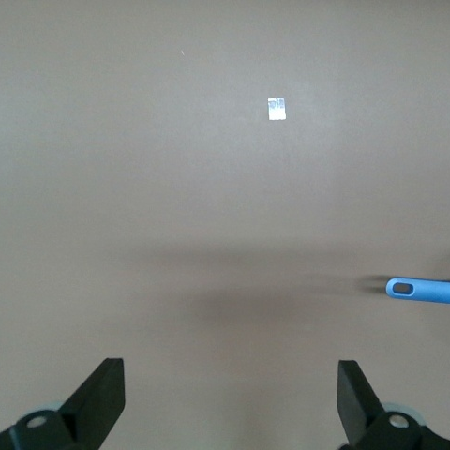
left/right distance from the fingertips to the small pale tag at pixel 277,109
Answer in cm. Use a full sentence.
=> For the fingers to line up with the small pale tag at pixel 277,109, the hand should shift 4.2 cm to the right.
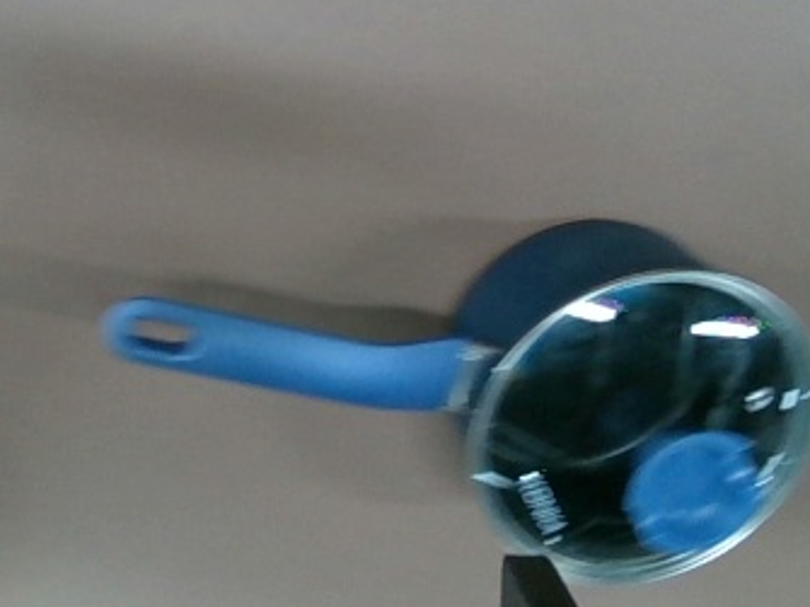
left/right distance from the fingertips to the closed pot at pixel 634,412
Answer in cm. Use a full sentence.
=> For the fingers to line up with the closed pot at pixel 634,412, the hand should shift 17.2 cm to the right.
